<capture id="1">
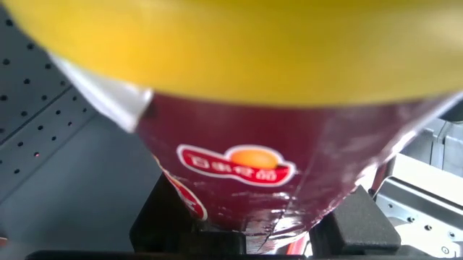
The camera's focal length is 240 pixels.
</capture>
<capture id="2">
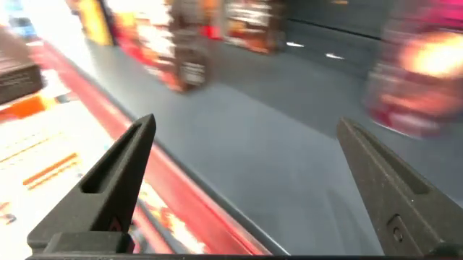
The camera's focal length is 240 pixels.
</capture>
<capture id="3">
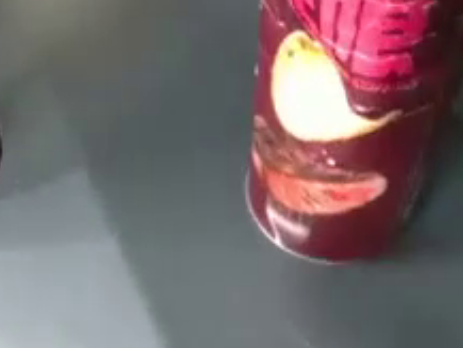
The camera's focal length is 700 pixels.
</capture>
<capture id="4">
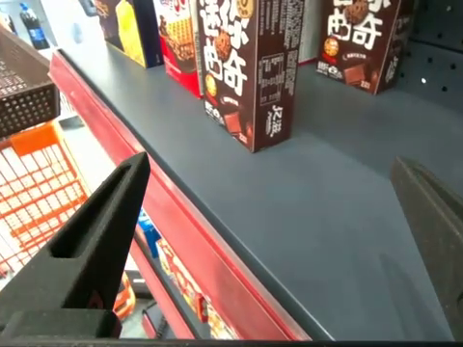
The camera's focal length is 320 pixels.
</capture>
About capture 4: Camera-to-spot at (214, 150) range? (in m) 0.290
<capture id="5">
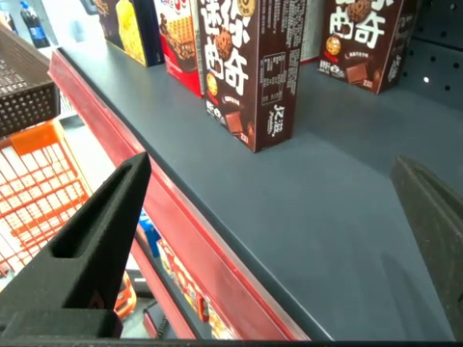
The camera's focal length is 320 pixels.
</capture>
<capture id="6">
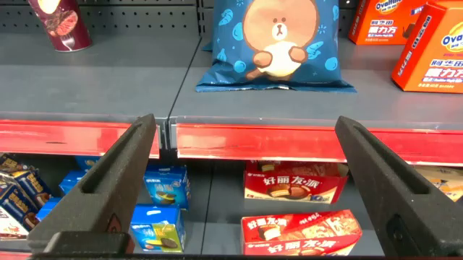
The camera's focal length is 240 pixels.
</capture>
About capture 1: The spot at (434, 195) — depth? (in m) 0.417
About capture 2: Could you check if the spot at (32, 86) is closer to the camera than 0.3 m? no
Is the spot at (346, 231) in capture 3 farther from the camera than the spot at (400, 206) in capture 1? no
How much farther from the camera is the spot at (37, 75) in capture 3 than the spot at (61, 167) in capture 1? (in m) 0.062
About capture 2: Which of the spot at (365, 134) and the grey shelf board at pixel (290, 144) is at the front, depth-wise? spot at (365, 134)
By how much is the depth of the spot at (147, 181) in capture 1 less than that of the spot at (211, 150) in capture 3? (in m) 0.041
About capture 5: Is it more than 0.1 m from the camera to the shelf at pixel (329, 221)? yes
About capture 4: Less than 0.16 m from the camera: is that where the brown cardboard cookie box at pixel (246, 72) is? no
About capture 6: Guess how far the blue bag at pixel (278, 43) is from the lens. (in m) 0.281
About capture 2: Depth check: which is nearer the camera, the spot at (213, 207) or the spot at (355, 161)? spot at (355, 161)
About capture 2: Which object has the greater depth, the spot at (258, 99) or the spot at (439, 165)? spot at (258, 99)
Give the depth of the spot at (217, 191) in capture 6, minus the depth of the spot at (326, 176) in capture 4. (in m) 0.397
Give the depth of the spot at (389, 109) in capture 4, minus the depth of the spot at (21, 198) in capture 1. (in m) 0.069
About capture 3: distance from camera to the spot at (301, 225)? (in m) 0.251
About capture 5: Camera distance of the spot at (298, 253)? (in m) 0.204
